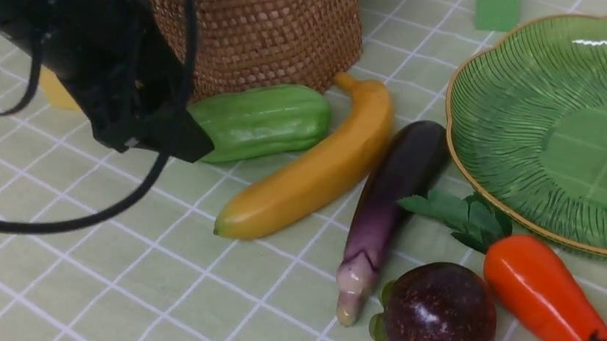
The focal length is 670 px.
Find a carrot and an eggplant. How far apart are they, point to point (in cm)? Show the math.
Carrot: at (530, 278), depth: about 37.8 cm
Eggplant: at (415, 159), depth: about 44.4 cm
Difference across the image: about 9.3 cm
Depth difference = 44.4 - 37.8 = 6.6 cm
Distance = sqrt(difference across the image^2 + depth difference^2) = sqrt(9.3^2 + 6.6^2) = 11.4 cm
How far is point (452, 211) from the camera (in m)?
0.406
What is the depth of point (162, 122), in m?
0.394
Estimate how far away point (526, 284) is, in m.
0.378
